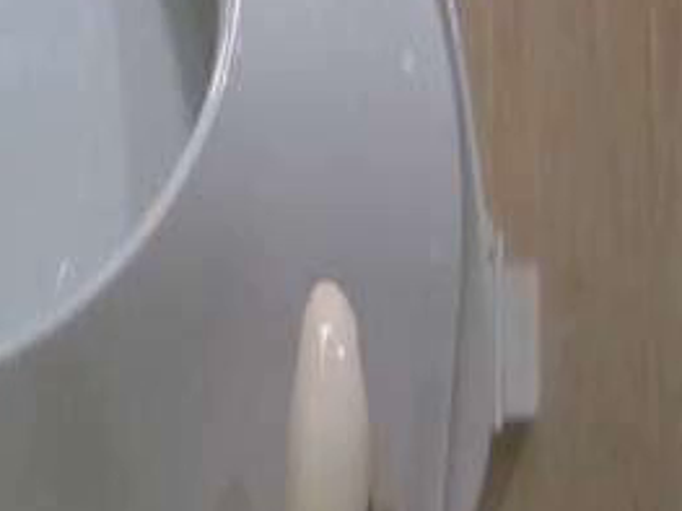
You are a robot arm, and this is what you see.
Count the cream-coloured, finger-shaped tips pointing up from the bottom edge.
There is one cream-coloured tip.
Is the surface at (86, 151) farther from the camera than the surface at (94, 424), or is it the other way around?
The surface at (86, 151).
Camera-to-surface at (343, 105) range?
27.4cm.
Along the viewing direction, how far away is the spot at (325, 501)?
17.0cm.
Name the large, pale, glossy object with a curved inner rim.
Apparently a toilet seat
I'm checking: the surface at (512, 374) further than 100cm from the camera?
No.
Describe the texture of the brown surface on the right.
It has a streaky, wood-like grain.
